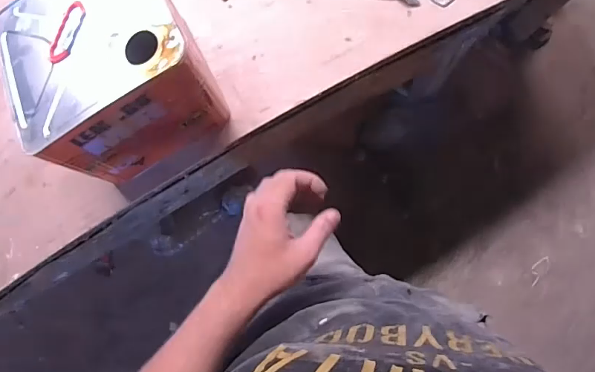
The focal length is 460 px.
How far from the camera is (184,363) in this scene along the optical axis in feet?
1.322

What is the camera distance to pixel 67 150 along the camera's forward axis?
510 millimetres

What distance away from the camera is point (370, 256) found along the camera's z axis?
1.517 m

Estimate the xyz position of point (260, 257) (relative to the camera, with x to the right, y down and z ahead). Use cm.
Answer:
(-3.5, 6.7, 42.7)

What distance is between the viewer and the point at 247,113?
2.394ft

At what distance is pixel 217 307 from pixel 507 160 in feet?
4.668

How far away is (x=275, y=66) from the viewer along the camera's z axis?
2.419ft

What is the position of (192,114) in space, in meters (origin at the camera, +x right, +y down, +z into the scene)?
(-0.152, -0.103, 0.642)

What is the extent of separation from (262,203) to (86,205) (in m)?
0.434

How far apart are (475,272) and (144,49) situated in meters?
1.356

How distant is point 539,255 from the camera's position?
1470 mm

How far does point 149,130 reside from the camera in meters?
0.606

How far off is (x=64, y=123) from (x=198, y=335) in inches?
11.02

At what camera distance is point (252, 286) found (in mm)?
426

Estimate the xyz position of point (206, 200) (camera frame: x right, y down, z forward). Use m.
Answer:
(-0.296, 0.048, 1.477)

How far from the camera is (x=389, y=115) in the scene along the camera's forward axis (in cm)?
154.4
